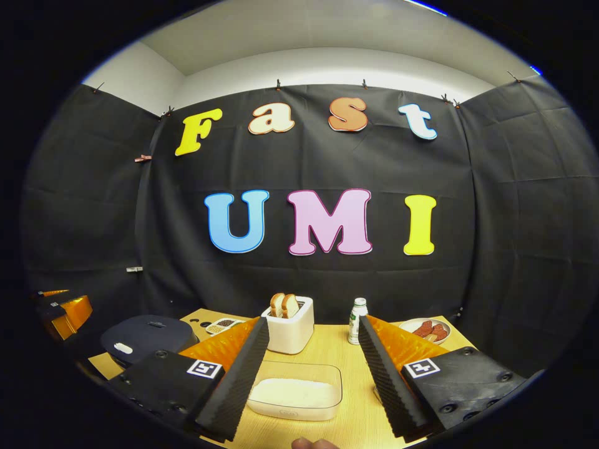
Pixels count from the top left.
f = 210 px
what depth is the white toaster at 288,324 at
0.509 m

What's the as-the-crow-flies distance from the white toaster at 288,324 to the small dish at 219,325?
0.361 m

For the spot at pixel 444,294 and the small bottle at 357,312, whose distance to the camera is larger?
the spot at pixel 444,294

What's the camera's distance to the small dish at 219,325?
0.668 m

